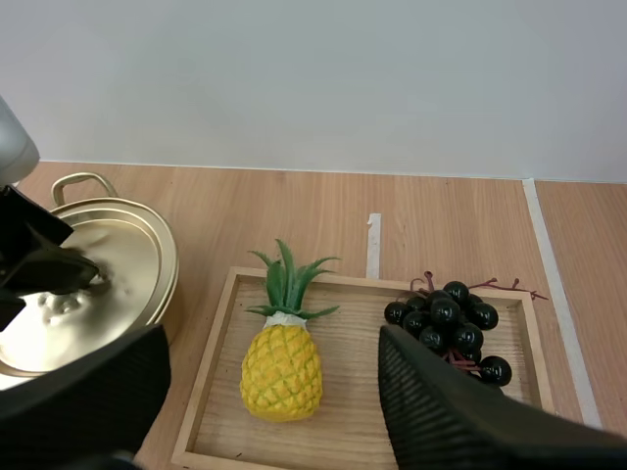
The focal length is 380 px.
### Any pineapple in view? Return JSON.
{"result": true}

### How far does point (72, 119) lie from the point of view of this shot in cm? Return JSON.
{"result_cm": 42.4}

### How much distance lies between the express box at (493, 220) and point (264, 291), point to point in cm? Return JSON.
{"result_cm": null}

